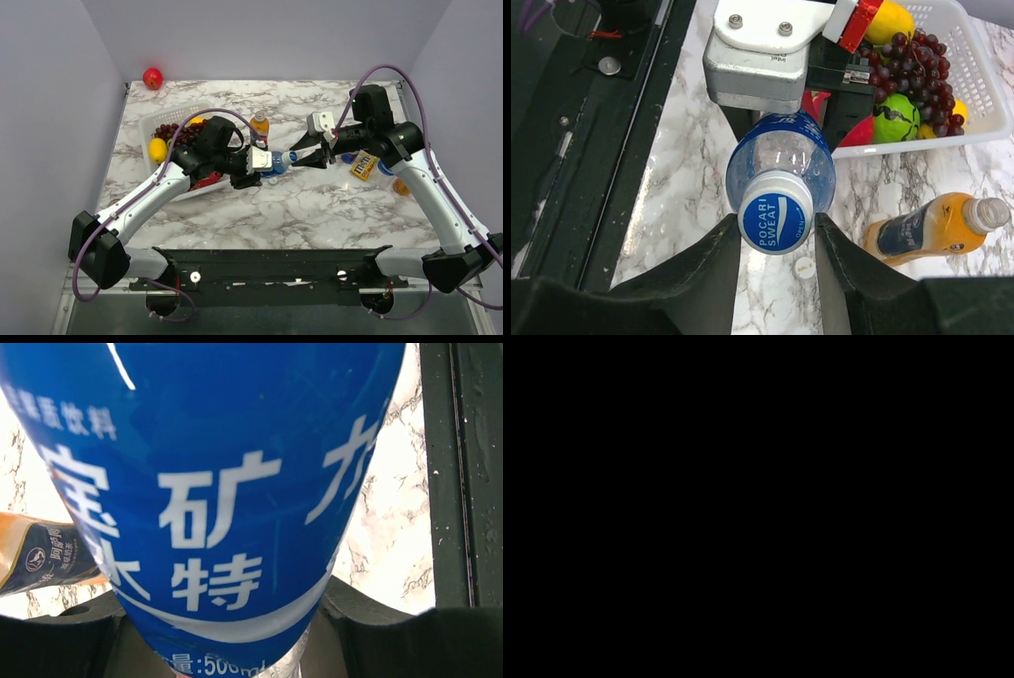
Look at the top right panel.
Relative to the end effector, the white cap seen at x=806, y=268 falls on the right.
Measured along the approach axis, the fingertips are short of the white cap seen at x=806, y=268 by 11.9 cm.
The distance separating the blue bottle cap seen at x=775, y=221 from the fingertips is 1.5 cm.
